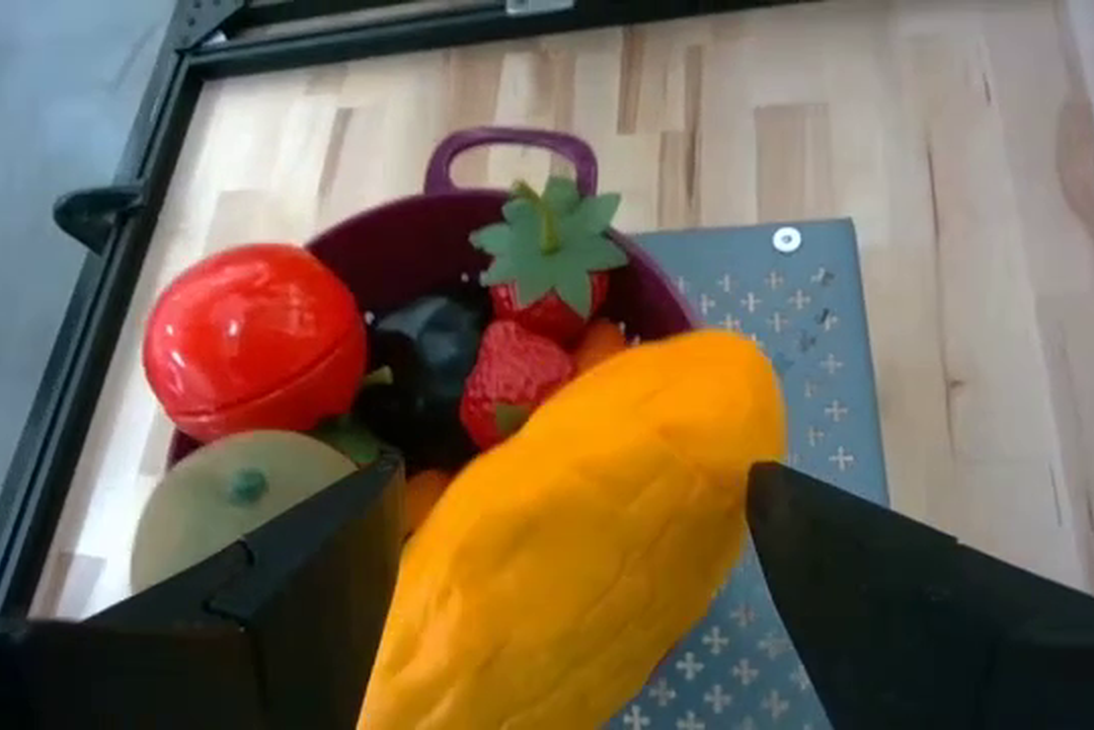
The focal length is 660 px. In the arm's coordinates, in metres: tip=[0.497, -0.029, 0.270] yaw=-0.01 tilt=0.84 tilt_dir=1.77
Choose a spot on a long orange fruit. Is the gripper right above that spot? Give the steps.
Long orange fruit: pixel (572, 538)
Going straight down, the gripper lands at: (583, 494)
Offset right in the image ≈ -0.003 m
Offset up in the image ≈ -0.007 m
Image right, in the arm's axes = (cos(yaw), sin(yaw)) = (cos(-0.01), sin(-0.01)) = (1.000, -0.010)
Image up, in the arm's axes = (-sin(yaw), cos(yaw)) = (0.010, 1.000)
Move = offset right · image right + offset up · image up = -0.003 · (1.000, -0.010) + (-0.007) · (0.010, 1.000) = (-0.003, -0.007) m
Goal = tip + move = (0.497, -0.029) + (-0.003, -0.007) = (0.494, -0.036) m
Distance to move = √((-0.003)² + (-0.007)²) = 0.008 m
Lined up (within 0.02 m)? 0.008 < 0.02, so yes
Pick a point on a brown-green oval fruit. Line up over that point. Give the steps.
Brown-green oval fruit: pixel (240, 505)
Going straight down, the gripper lands at: (583, 494)
Offset right in the image ≈ -0.070 m
Offset up in the image ≈ 0.002 m
Image right, in the arm's axes = (cos(yaw), sin(yaw)) = (cos(-0.01), sin(-0.01)) = (1.000, -0.010)
Image up, in the arm's axes = (-sin(yaw), cos(yaw)) = (0.010, 1.000)
Move = offset right · image right + offset up · image up = -0.070 · (1.000, -0.010) + 0.002 · (0.010, 1.000) = (-0.070, 0.003) m
Goal = tip + move = (0.497, -0.029) + (-0.070, 0.003) = (0.427, -0.026) m
Distance to move = √((-0.070)² + 0.003²) = 0.070 m
Lined up before moving (within 0.02 m)? 0.070 ≥ 0.02, so no
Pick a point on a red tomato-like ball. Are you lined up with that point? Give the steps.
Red tomato-like ball: pixel (254, 339)
Going straight down, the gripper lands at: (583, 494)
Offset right in the image ≈ -0.080 m
Offset up in the image ≈ 0.046 m
Image right, in the arm's axes = (cos(yaw), sin(yaw)) = (cos(-0.01), sin(-0.01)) = (1.000, -0.010)
Image up, in the arm's axes = (-sin(yaw), cos(yaw)) = (0.010, 1.000)
Move = offset right · image right + offset up · image up = -0.080 · (1.000, -0.010) + 0.046 · (0.010, 1.000) = (-0.080, 0.047) m
Goal = tip + move = (0.497, -0.029) + (-0.080, 0.047) = (0.417, 0.018) m
Distance to move = √((-0.080)² + 0.047²) = 0.093 m
Lined up (within 0.02 m)? 0.093 ≥ 0.02, so no
